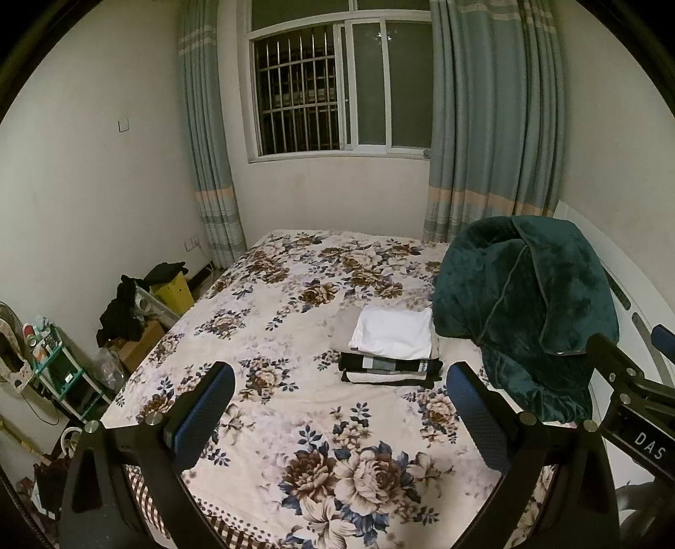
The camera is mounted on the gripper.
Weighing the yellow bin located at column 173, row 289 against the flowered bed located at column 295, row 406 for camera distance, the nearer is the flowered bed.
Checking point column 284, row 468 against the folded white garment located at column 392, row 332, the one with less depth is point column 284, row 468.
Looking through the camera, point column 325, row 239 is about 152 centimeters away.
The camera sees point column 333, row 307 at a depth of 104 centimeters.
The range from the camera to point column 249, row 325 is 97 centimeters.
The photo places point column 152, row 291 at a depth of 145 centimeters.
